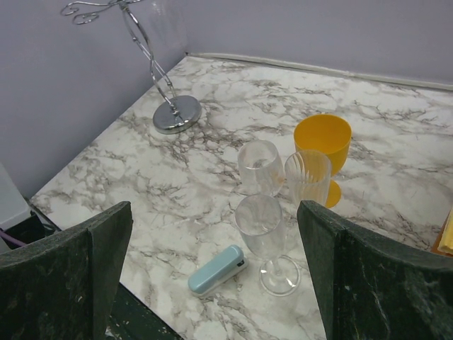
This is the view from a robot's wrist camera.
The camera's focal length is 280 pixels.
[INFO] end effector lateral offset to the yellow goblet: 16.8 cm right
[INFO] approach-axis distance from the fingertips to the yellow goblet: 24.4 cm
